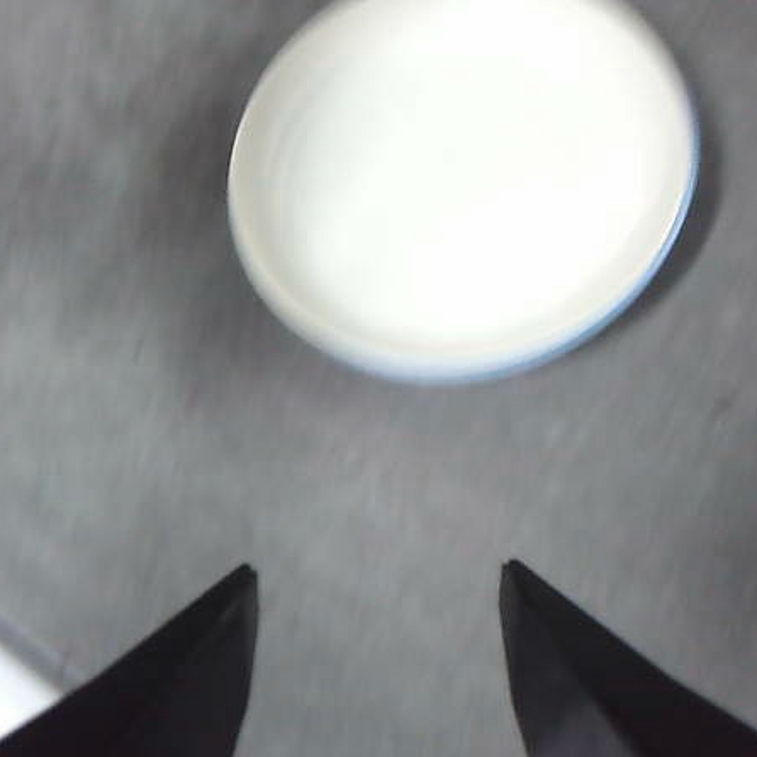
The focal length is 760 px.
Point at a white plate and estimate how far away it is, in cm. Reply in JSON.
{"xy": [460, 173], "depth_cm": 36.7}
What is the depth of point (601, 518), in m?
0.31
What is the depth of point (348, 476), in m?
0.34
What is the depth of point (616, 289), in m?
0.31
